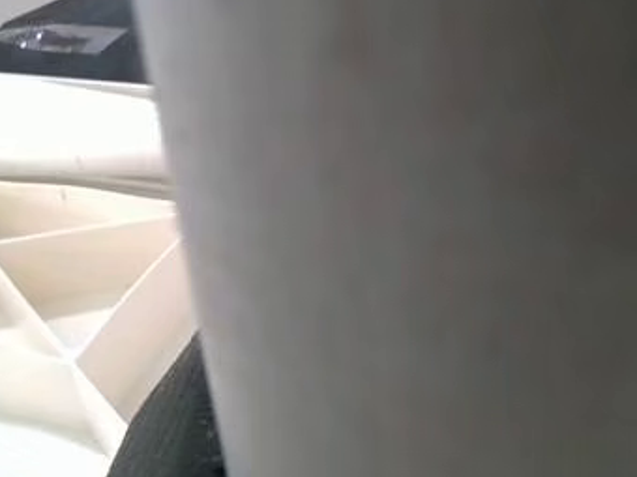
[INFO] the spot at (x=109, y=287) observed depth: 298 millimeters
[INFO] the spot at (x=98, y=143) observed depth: 375 millimeters
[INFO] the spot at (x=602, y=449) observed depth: 53 millimeters
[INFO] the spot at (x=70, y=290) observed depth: 298 millimeters
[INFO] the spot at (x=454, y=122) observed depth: 46 millimeters
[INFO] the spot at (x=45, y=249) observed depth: 307 millimeters
